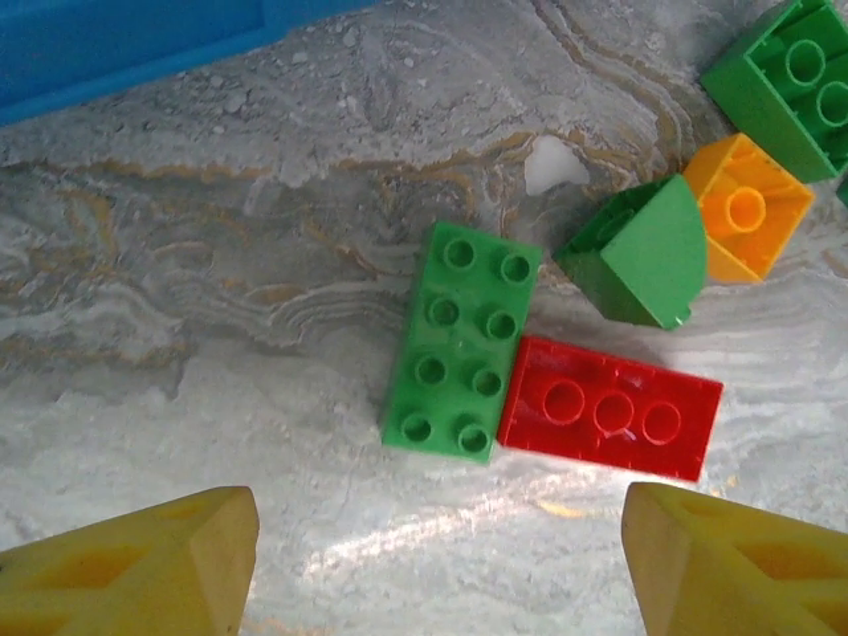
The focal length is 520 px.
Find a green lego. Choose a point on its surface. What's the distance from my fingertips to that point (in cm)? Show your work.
Where the fingertips would meet: pixel (437, 514), depth ≈ 9.3 cm
Green lego: pixel (475, 284), depth ≈ 14.3 cm
Forward = object depth − fingertip depth = 14.3 − 9.3 = 5.0 cm
Right of the fingertips ≈ 1.1 cm
Down from the fingertips ≈ -4.4 cm
Total distance = √(forward² + right² + down²) = √(5.0² + 1.1² + (-4.4)²) = 6.8 cm
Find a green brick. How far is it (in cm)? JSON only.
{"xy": [778, 82], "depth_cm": 15.4}
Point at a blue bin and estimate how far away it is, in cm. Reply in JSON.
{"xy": [69, 52], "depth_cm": 10.6}
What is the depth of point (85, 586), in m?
0.06
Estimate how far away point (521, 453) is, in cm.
17.0
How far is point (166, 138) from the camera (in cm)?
14.5
